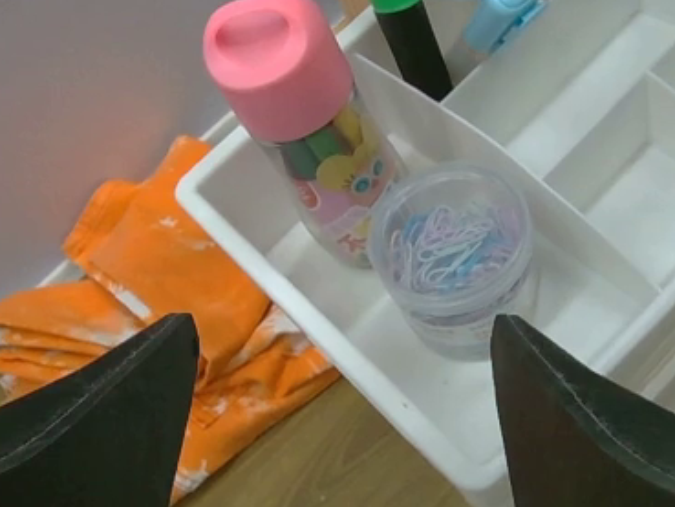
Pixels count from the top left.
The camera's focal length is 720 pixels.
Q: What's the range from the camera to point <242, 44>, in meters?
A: 0.229m from the camera.
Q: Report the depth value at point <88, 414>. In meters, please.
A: Looks like 0.096m.
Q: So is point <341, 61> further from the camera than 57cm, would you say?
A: no
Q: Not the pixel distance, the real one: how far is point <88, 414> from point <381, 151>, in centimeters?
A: Estimated: 19.5cm.
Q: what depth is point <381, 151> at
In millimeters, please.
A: 274mm, roughly.
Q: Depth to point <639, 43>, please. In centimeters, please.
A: Somewhere near 32.8cm.
